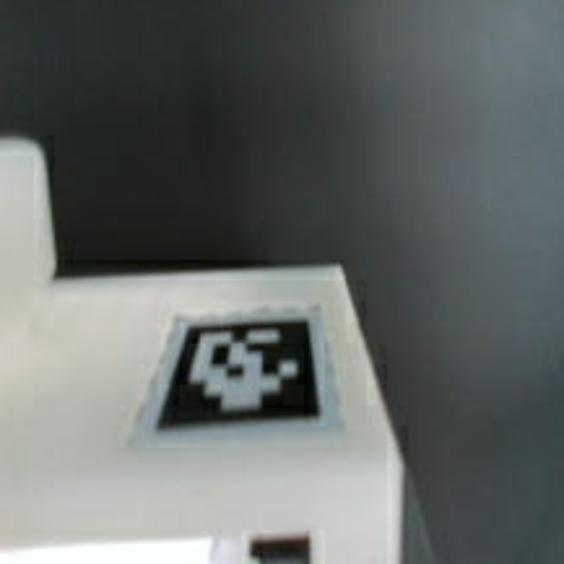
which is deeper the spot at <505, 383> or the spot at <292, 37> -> spot at <505, 383>
